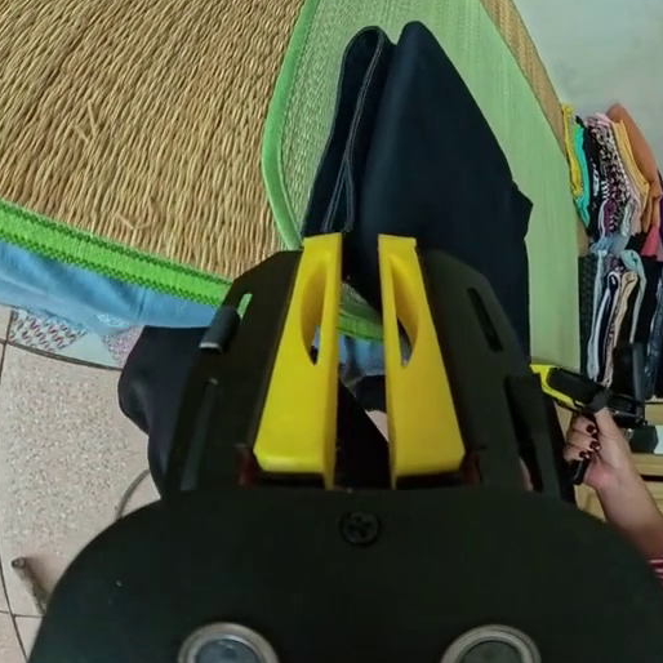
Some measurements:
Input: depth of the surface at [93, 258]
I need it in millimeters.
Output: roughly 139 millimeters
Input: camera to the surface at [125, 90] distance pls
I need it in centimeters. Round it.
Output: roughly 14 centimeters
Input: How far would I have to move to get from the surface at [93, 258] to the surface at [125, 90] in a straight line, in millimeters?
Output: roughly 88 millimeters
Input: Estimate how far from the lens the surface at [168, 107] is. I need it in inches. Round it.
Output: roughly 6 inches
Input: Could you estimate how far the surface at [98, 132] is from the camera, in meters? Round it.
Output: roughly 0.13 meters
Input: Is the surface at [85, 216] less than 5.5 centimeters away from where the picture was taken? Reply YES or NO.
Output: NO
